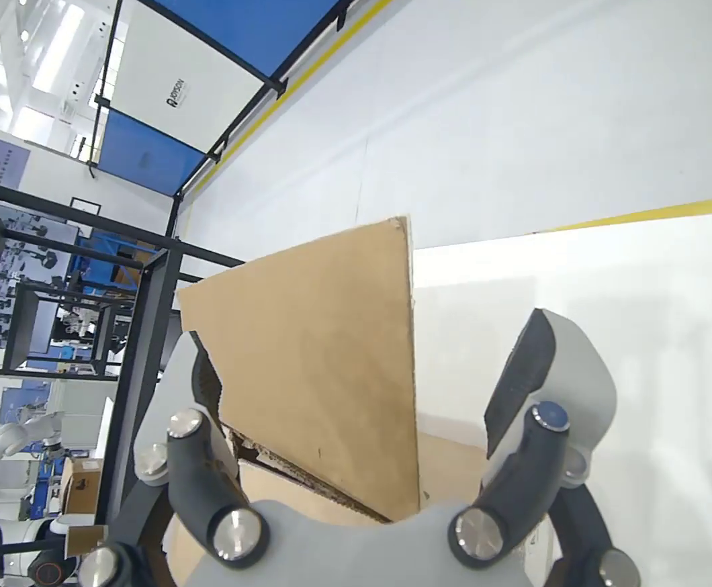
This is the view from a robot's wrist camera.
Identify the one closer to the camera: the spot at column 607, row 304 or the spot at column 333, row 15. The spot at column 607, row 304.
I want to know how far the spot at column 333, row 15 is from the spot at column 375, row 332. 255.7 centimetres.
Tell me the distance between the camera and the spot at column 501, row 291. 27.0 centimetres.
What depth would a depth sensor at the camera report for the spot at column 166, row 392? 9.2 centimetres.
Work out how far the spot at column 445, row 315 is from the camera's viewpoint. 31.1 centimetres.
